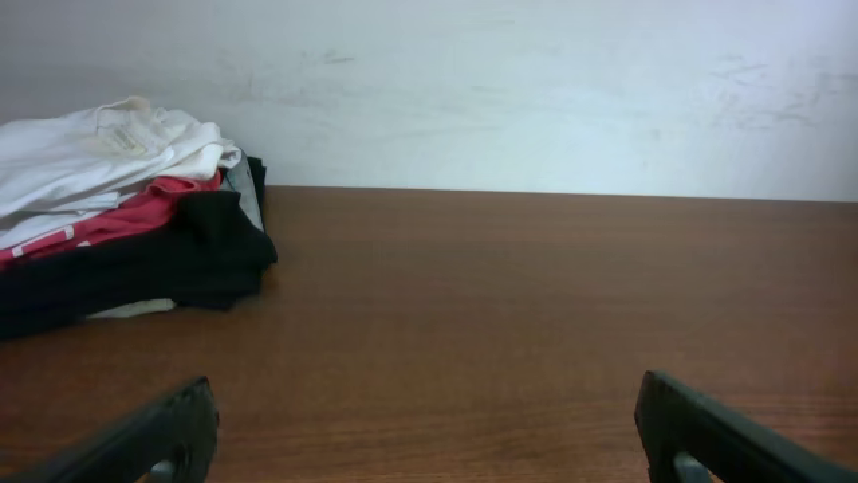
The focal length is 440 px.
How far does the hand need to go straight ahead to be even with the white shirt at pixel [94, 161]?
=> ~29.6 cm
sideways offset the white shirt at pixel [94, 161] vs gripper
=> 29.3 cm left
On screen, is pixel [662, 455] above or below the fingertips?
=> below
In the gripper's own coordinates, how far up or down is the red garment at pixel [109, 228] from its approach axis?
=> 8.2 cm down
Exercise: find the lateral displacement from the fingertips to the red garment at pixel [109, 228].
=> 28.1 cm left
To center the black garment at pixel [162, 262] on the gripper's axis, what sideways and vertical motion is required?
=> 22.7 cm left; 10.4 cm down
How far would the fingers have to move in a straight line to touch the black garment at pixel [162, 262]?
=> ~35.3 cm
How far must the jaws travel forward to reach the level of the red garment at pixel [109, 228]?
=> ~27.1 cm
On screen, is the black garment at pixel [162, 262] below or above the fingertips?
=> above
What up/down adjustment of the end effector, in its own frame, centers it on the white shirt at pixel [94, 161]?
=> 2.9 cm down
